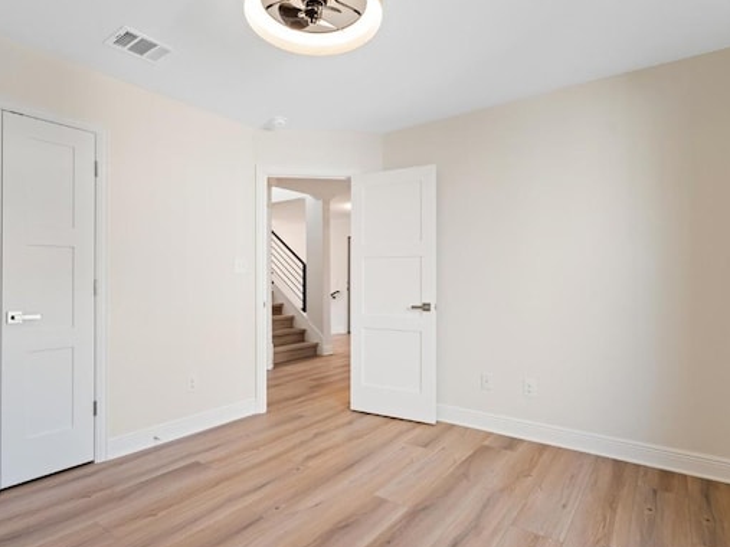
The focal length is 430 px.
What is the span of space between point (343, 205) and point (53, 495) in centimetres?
671

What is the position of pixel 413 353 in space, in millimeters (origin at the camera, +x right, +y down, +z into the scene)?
(414, 683, 3646)

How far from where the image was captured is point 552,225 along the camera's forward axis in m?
3.17

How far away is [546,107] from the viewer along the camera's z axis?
10.5 feet

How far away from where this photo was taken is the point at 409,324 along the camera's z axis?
3.66m

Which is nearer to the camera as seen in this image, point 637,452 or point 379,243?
point 637,452

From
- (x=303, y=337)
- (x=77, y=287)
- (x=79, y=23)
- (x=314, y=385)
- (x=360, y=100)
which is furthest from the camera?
(x=303, y=337)

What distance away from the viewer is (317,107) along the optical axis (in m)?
3.37

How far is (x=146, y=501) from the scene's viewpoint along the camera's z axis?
7.50ft

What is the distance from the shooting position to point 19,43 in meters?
2.43

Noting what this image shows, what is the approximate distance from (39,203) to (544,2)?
119 inches

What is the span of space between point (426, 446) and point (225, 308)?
6.44 feet

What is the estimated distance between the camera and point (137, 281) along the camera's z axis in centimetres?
300

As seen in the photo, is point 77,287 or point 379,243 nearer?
point 77,287

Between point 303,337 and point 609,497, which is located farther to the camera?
point 303,337

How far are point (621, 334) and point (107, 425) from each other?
138 inches

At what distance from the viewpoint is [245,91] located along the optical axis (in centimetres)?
307

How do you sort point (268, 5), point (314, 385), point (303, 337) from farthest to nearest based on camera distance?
1. point (303, 337)
2. point (314, 385)
3. point (268, 5)

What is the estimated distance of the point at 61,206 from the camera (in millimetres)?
2625

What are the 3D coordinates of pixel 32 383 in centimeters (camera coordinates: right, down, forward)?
(-200, 66, 251)

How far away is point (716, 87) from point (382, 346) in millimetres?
2891

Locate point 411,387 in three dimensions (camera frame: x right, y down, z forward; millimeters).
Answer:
(390, 979, 3644)

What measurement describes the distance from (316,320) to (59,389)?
4463 millimetres
